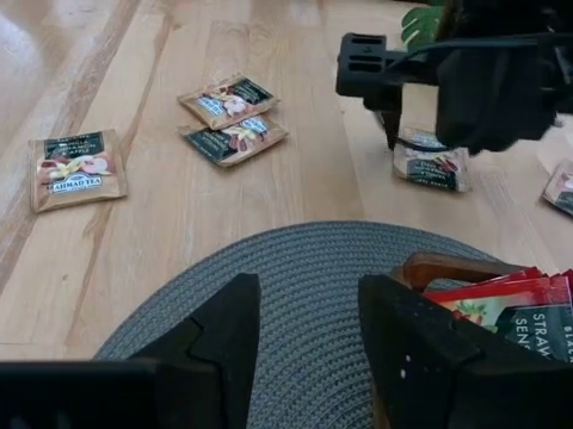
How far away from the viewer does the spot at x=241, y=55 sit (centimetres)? Approx. 43.4 centimetres
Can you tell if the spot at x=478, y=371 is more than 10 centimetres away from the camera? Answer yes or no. No
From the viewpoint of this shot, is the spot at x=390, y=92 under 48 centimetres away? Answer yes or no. Yes
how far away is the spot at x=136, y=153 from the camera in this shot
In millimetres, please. Approx. 312 millimetres
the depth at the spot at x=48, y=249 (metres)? Approx. 0.243 metres
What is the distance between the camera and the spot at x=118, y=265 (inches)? Approx. 9.6 inches
